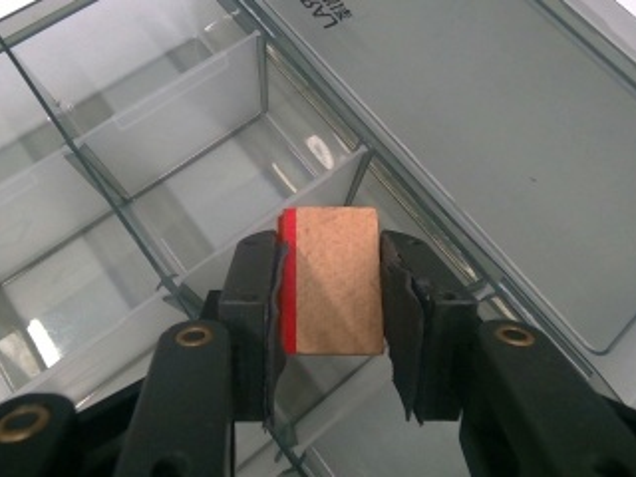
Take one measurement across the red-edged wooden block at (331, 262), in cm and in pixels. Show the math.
Real span ≈ 2.9 cm
Edges: (331, 207), (331, 354)
Span in pixels = 354 − 207 = 147 px
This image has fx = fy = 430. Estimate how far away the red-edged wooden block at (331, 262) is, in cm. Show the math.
Distance from the camera = focal length × real span ÷ span in pixels = 430 × 2.9 ÷ 147 = 8.5 cm
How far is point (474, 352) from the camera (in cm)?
6.8
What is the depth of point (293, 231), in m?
0.087
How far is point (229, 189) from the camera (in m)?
0.157
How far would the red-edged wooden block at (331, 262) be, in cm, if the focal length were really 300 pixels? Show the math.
Distance from the camera = focal length × real span ÷ span in pixels = 300 × 2.9 ÷ 147 = 5.9 cm
